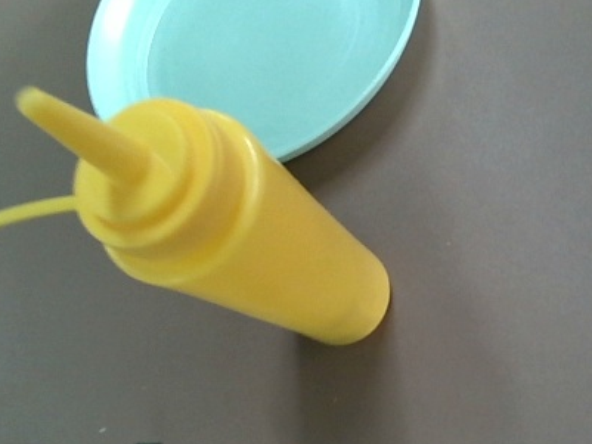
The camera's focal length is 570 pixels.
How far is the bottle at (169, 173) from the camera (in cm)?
13.5
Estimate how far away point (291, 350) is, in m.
0.269
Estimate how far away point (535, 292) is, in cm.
24.5
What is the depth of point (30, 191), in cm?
34.8
